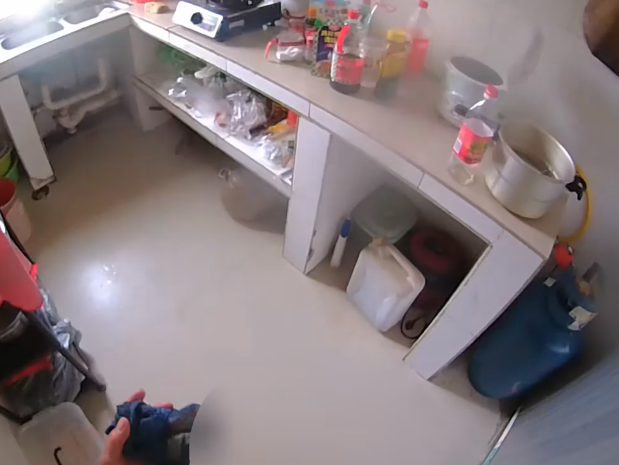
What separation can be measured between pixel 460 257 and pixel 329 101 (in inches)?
30.03

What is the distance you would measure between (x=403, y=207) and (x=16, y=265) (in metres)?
1.37

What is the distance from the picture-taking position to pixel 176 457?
1.189ft

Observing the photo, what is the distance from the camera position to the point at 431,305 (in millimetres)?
1656

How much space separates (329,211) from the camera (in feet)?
4.65

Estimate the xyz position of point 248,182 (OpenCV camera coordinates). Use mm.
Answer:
(-273, -225, 1728)

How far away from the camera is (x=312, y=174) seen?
129.6cm

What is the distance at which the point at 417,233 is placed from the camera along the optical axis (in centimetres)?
154.5

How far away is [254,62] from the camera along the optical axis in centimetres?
125.9

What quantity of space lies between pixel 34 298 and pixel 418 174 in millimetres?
981

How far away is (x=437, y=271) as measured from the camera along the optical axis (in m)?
1.53

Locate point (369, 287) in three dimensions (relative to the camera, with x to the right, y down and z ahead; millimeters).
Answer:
(228, 204, 1432)

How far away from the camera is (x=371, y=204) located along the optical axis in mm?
1610

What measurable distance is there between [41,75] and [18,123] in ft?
1.05

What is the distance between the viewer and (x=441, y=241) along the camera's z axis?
1.45 meters

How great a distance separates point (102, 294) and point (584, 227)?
1.90 m

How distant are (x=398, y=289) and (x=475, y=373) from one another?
464 mm

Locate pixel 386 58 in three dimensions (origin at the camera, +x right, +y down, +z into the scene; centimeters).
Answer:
(25.6, -52.5, 110.6)
